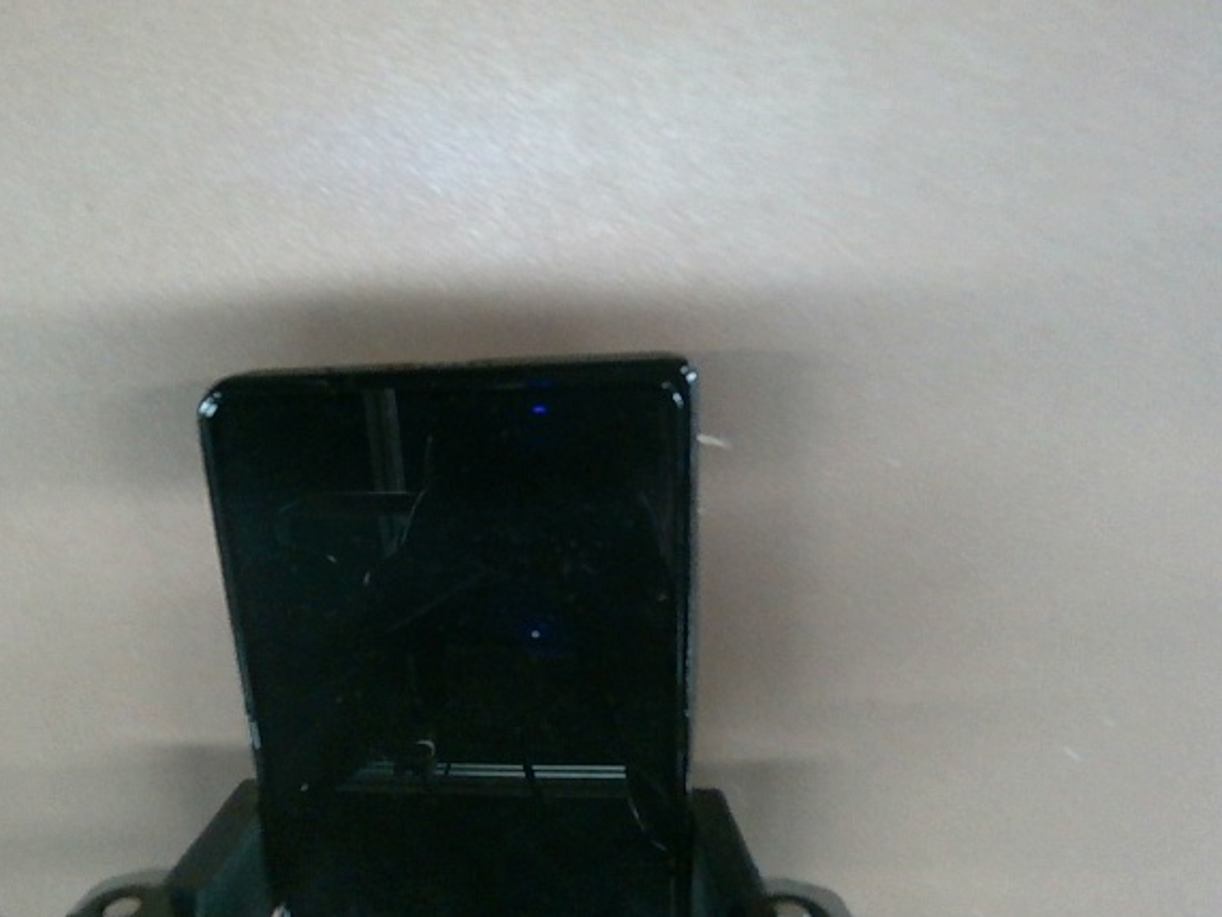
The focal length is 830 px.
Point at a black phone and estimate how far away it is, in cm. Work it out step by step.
Position in the image: (456, 544)
Opposite edges: (246, 690), (688, 690)
Size in the image = 688 - 246 = 442 px
True size: about 6.8 cm
Distance = focal length * true size / size in the image = 830 * 6.8 / 442 = 12.8 cm
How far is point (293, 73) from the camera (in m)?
0.125
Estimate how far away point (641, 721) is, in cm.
12.7
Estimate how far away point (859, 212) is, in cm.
12.8
